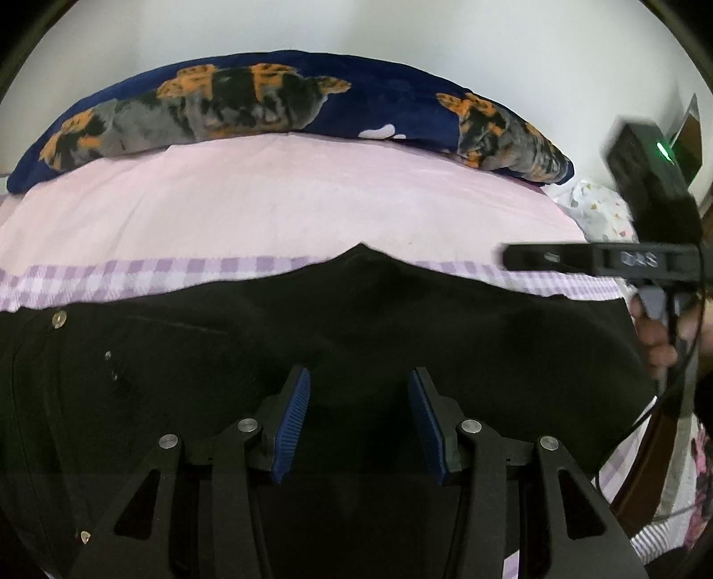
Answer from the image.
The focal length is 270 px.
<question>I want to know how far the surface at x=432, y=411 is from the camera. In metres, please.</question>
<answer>Roughly 0.083 m from the viewpoint.</answer>
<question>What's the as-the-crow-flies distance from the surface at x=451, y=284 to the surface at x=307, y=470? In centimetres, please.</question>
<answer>I get 14.3 cm.</answer>
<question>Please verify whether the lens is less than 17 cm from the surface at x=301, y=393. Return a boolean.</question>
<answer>true</answer>
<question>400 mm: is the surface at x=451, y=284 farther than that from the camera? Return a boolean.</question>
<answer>false</answer>
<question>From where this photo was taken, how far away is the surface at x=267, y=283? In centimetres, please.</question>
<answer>Estimated at 14.8 cm.</answer>
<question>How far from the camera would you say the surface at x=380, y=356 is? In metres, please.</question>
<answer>0.134 m from the camera.</answer>
